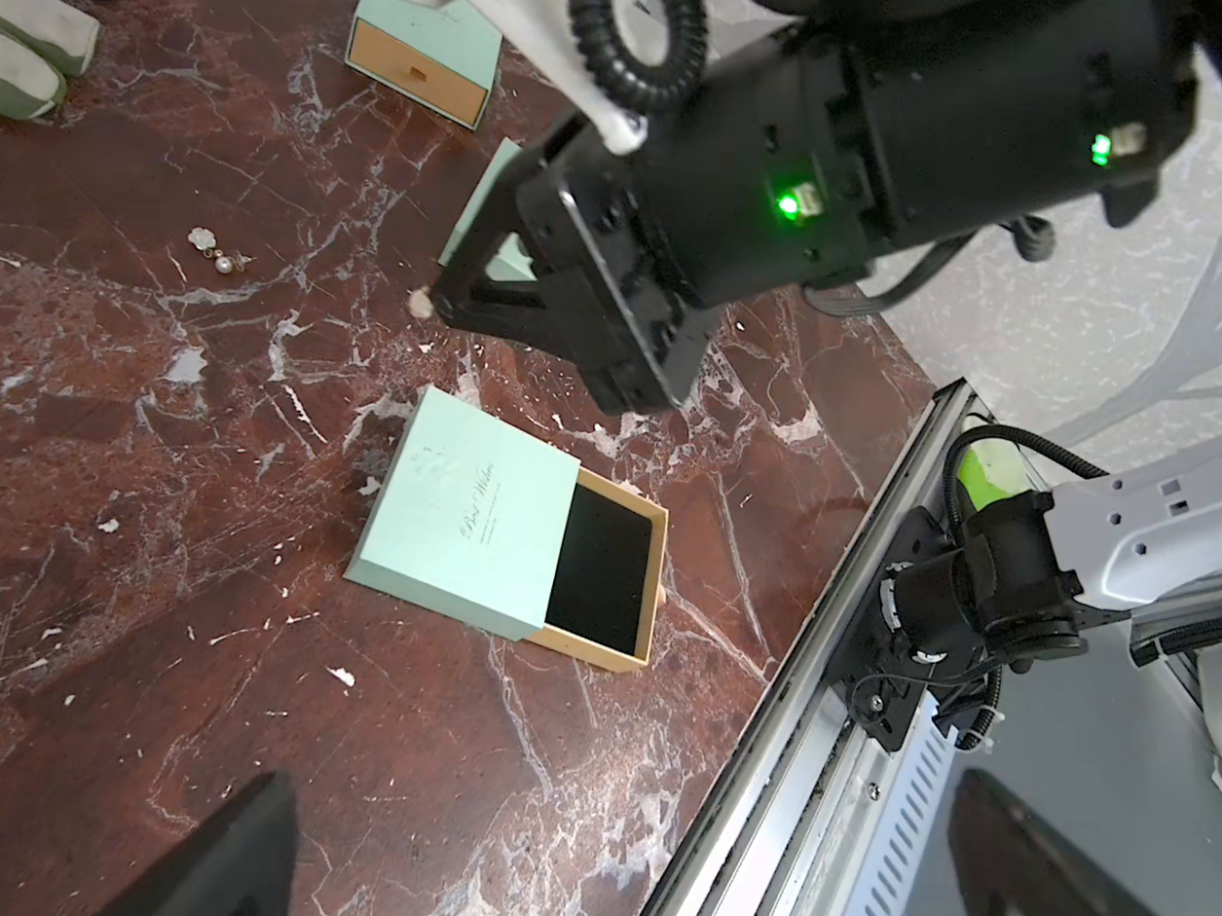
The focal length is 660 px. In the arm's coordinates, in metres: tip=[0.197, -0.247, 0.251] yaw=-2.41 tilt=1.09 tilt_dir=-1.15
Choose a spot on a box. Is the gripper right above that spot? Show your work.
Box: at (500, 537)
Going straight down, the gripper lands at: (330, 837)
Gap right in the image ≈ 0.047 m
Gap up in the image ≈ 0.122 m
Image right, in the arm's axes = (cos(yaw), sin(yaw)) = (cos(-2.41), sin(-2.41)) = (-0.744, -0.668)
Image up, in the arm's axes = (-sin(yaw), cos(yaw)) = (0.668, -0.744)
Move = gap right · image right + gap up · image up = 0.047 · (-0.744, -0.668) + 0.122 · (0.668, -0.744) = (0.047, -0.122) m
New position = tip + move = (0.197, -0.247) + (0.047, -0.122) = (0.244, -0.369) m
Distance to move = √(0.047² + (-0.122)²) = 0.131 m
Lined up (within 0.02 m)? 0.131 ≥ 0.02, so no
